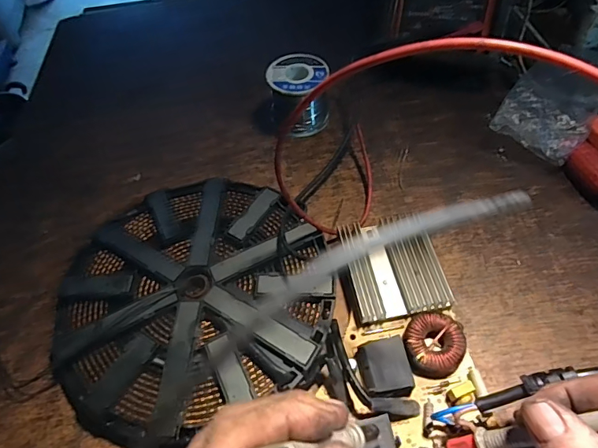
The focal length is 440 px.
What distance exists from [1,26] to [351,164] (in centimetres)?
223.6

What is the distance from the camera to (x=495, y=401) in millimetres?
223

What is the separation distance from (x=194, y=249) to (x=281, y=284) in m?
0.068

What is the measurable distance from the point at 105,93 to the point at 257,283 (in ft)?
0.831

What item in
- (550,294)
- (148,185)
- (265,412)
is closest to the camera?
(265,412)

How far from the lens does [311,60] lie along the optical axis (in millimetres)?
370

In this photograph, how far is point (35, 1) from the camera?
2215mm

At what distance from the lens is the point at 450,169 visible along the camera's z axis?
0.356m

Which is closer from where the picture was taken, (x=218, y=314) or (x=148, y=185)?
(x=218, y=314)

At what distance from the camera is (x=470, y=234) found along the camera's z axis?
319 millimetres

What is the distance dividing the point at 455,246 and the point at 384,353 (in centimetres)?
10.3

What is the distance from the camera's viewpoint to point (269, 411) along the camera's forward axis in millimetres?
171

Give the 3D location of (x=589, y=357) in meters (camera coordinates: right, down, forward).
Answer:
(0.177, 0.081, 0.269)

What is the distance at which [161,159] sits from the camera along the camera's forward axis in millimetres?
386

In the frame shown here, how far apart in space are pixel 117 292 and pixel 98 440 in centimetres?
8.8

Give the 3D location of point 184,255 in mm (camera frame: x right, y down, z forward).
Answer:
(-79, 22, 305)

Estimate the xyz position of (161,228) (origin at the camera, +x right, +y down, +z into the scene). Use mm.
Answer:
(-99, 3, 318)

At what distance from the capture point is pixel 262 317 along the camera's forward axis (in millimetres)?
278

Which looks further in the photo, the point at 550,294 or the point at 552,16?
the point at 552,16

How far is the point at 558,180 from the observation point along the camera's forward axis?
34.3cm

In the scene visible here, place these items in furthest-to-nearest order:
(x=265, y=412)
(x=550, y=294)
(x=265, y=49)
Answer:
(x=265, y=49) → (x=550, y=294) → (x=265, y=412)

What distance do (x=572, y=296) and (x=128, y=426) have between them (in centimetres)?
28.8

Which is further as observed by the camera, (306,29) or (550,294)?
(306,29)
